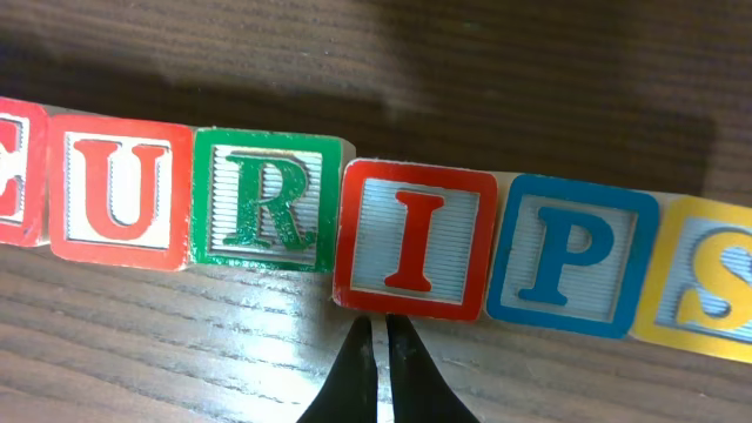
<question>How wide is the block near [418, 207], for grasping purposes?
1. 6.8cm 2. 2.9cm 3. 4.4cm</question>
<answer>2.</answer>
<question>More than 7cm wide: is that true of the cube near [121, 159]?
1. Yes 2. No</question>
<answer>2.</answer>
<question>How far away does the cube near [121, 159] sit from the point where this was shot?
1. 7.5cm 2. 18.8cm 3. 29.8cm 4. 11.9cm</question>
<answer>1.</answer>
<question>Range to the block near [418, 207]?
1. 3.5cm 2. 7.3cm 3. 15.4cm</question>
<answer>2.</answer>
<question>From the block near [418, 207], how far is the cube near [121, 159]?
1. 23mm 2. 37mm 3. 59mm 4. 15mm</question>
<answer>3.</answer>
